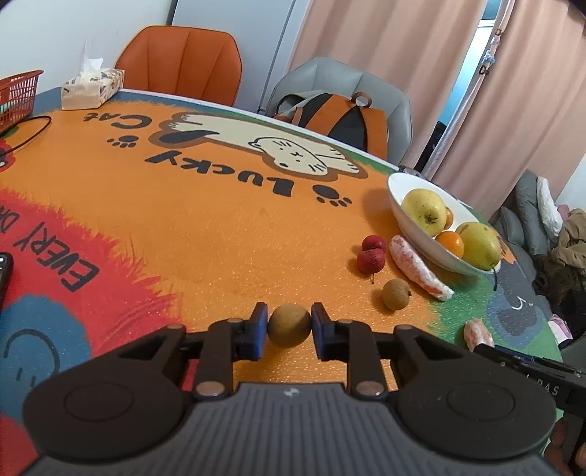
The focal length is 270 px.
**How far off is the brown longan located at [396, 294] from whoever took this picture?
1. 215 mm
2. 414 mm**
1

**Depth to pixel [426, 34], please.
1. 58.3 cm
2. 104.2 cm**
2

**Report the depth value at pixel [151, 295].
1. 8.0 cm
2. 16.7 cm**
2

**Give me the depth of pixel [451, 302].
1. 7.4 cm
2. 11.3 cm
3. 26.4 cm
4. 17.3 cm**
3

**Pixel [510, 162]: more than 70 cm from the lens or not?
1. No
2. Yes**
2

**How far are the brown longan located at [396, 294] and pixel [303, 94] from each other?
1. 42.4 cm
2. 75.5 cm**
2

